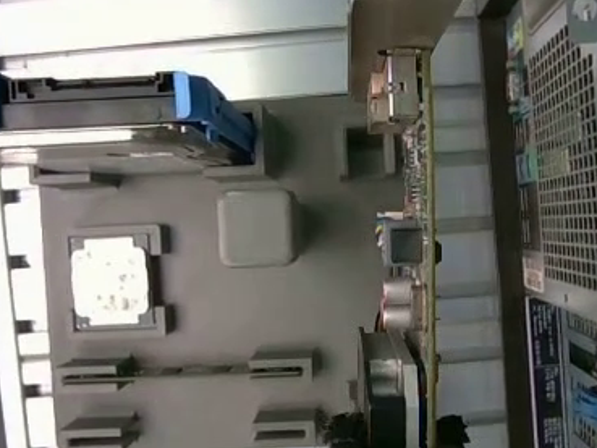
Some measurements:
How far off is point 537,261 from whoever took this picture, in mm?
approximately 327mm
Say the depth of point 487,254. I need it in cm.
approximately 37.3cm
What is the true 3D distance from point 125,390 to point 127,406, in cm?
approximately 1.0cm
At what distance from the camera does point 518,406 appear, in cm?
approximately 35.6cm
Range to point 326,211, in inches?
approximately 14.9in
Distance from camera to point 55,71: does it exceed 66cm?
no
